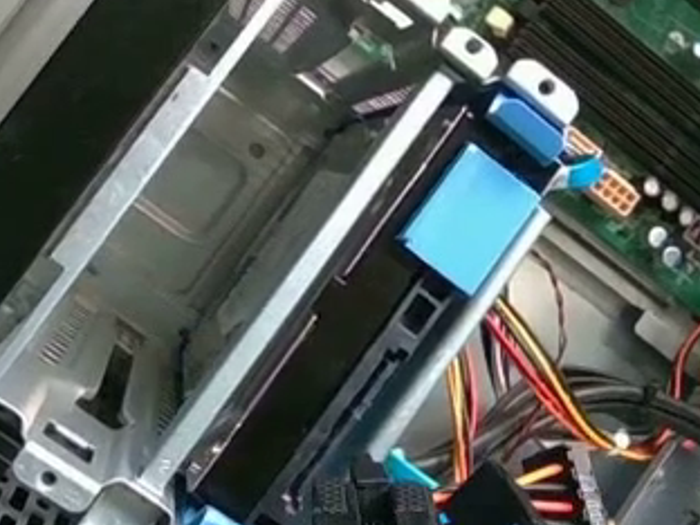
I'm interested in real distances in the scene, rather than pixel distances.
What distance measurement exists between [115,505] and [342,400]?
5.1 centimetres

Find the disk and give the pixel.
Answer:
(344, 344)

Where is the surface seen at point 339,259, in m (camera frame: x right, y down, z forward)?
(-0.002, -0.001, 0.187)

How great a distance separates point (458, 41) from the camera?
0.593ft

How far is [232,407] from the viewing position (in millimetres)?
188

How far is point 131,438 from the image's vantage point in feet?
0.682

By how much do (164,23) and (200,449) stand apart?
8.9 cm

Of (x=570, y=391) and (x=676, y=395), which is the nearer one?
(x=570, y=391)

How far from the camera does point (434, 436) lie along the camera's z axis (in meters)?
0.327

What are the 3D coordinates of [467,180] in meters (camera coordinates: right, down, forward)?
(0.024, -0.017, 0.185)

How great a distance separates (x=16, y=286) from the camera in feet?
0.515

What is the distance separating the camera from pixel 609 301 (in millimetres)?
358

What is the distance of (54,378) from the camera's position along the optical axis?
0.208m

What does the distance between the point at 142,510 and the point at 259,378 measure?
0.036 meters

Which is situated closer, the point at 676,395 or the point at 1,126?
the point at 1,126

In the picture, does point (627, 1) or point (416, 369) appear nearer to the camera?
point (416, 369)

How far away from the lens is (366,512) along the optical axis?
0.145m

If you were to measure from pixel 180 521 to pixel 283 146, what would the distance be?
17.2cm
